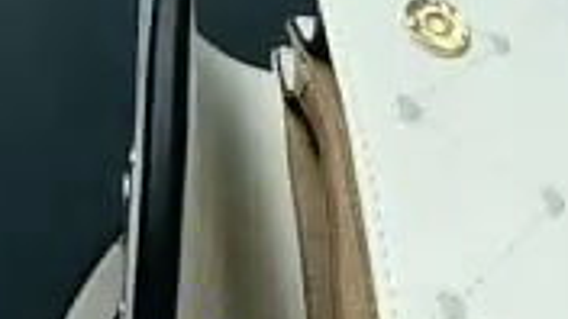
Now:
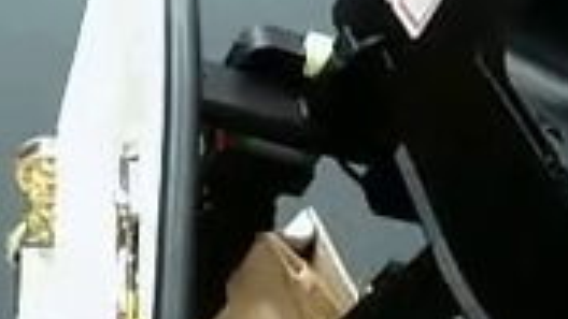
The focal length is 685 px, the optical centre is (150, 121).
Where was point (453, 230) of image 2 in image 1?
moved
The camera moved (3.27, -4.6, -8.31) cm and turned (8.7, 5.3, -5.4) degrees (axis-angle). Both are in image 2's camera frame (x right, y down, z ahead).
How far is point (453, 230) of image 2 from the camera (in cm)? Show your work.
Match in image 1: it moved, so can't triangulate
Depth ≈ 10.2 cm
